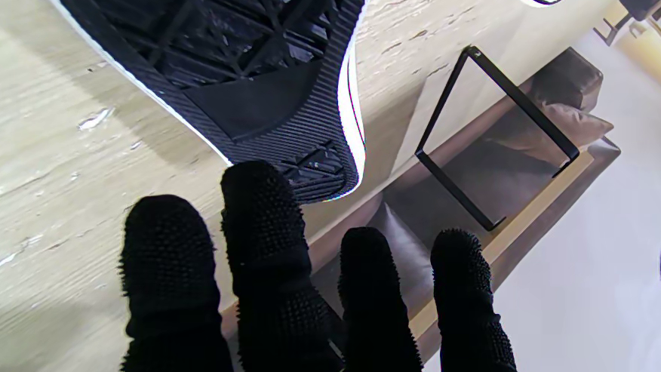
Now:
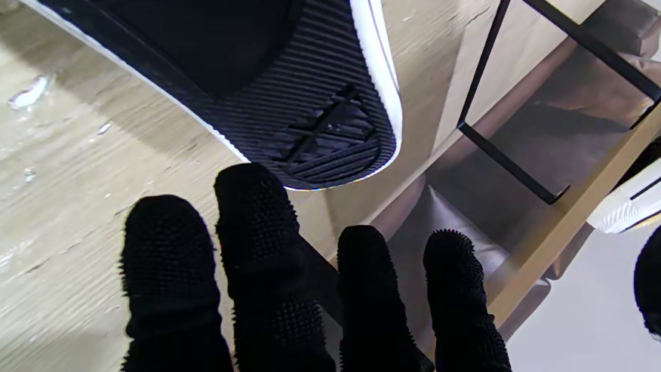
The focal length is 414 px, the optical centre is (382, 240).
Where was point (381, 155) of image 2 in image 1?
[346, 185]
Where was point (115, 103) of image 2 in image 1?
[148, 128]
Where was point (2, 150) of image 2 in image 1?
[63, 157]
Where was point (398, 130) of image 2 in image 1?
[361, 170]
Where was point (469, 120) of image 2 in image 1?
[426, 149]
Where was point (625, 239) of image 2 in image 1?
[547, 268]
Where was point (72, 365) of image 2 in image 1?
[55, 332]
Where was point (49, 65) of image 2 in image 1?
[112, 102]
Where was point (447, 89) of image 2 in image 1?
[408, 123]
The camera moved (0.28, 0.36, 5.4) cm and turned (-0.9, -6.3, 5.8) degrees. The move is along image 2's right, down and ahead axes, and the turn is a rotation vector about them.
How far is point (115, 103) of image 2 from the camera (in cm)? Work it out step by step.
Match in image 1: (148, 128)
Lens distortion: small
Corrected for the turn = (148, 128) rotated by (0.9, 6.3, -5.8) degrees = (194, 148)
Shift in x = 194 - 115 = 79 px
Pixels from centre = 194 - 382 = -188 px
Depth = (focal length * move right - pixels from centre * move ahead) / shift = (414 * 0.28 - (-188) * 5.4) / 79 = (115.92 - (-1015.2)) / 79 = 1131.12 / 79 = 14.3 cm
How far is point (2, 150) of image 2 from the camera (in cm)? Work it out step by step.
Match in image 1: (63, 157)
Lens distortion: small
Corrected for the turn = (63, 157) rotated by (0.9, 6.3, -5.8) degrees = (123, 185)
Shift in x = 123 - 2 = 121 px
Pixels from centre = 123 - 382 = -259 px
Depth = (focal length * move right - pixels from centre * move ahead) / shift = (414 * 0.28 - (-259) * 5.4) / 121 = (115.92 - (-1398.6)) / 121 = 1514.52 / 121 = 12.5 cm
